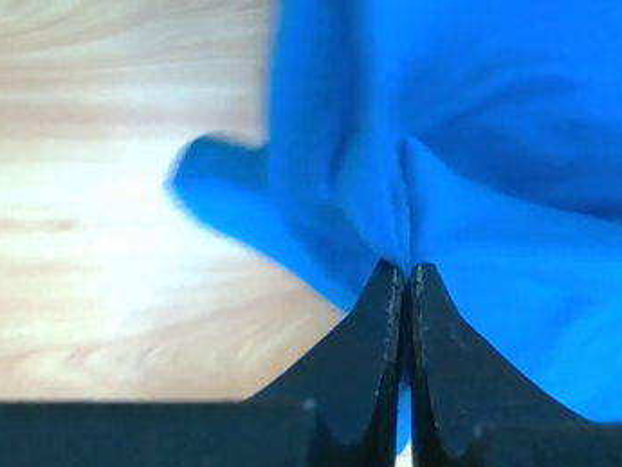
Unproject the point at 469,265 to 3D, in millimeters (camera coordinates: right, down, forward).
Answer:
(91, 18, 396)

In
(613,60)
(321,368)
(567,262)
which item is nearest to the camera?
(321,368)

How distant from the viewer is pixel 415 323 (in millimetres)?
106

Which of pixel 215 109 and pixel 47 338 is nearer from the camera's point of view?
pixel 215 109

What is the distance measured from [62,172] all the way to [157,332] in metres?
0.106

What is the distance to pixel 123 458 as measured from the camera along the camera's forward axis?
0.034 meters

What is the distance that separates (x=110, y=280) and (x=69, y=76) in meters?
0.116

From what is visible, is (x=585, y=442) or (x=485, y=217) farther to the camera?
(x=485, y=217)

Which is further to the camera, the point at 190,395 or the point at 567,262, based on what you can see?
the point at 190,395

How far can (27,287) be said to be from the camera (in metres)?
0.421

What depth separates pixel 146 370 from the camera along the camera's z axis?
438 mm

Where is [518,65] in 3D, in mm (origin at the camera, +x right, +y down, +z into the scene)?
(115, -93, 374)

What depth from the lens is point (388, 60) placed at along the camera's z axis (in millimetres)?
363

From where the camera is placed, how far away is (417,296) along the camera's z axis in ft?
0.388

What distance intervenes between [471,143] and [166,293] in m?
0.195

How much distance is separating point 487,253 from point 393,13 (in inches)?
5.64

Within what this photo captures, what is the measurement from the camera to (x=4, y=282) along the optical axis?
0.420 m

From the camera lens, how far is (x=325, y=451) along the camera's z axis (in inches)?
1.62

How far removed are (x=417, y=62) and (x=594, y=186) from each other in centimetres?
13.1

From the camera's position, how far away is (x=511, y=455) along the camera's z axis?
32mm

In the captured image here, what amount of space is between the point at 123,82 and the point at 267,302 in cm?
14.8

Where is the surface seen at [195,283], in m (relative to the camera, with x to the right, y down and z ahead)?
(-0.065, 0.028, 0.424)

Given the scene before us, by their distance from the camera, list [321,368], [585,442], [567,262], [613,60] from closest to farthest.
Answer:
1. [585,442]
2. [321,368]
3. [613,60]
4. [567,262]
